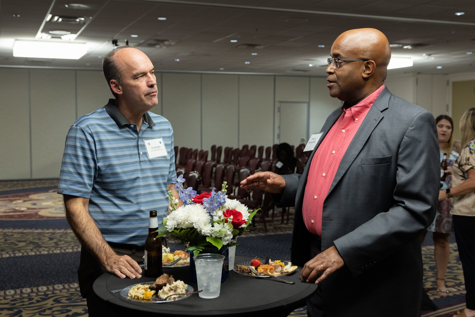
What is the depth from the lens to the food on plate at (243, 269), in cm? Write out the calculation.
Opposite edges: (236, 267), (250, 270)
Physical span parallel to the image plane ≈ 6.3 cm
Span in pixels = sqrt((250 - 236)^2 + (270 - 267)^2) = 14 px
Focal length ≈ 450 px
Distance = focal length * physical span / span in pixels = 450 * 6.3 / 14 = 202.5 cm
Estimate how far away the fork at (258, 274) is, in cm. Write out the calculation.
Opposite edges: (245, 265), (294, 283)
Physical span parallel to the image plane ≈ 21.2 cm
Span in pixels = sqrt((294 - 245)^2 + (283 - 265)^2) = 52 px
Distance = focal length * physical span / span in pixels = 450 * 21.2 / 52 = 183.5 cm
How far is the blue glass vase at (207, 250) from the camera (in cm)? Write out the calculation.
Opposite edges: (189, 263), (228, 263)
Physical span parallel to the image plane ≈ 15.4 cm
Span in pixels = 228 - 189 = 39 px
Distance = focal length * physical span / span in pixels = 450 * 15.4 / 39 = 177.7 cm
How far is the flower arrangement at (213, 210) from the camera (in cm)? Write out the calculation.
Opposite edges: (167, 192), (244, 231)
Physical span parallel to the image plane ≈ 31.3 cm
Span in pixels = sqrt((244 - 167)^2 + (231 - 192)^2) = 86 px
Distance = focal length * physical span / span in pixels = 450 * 31.3 / 86 = 163.8 cm
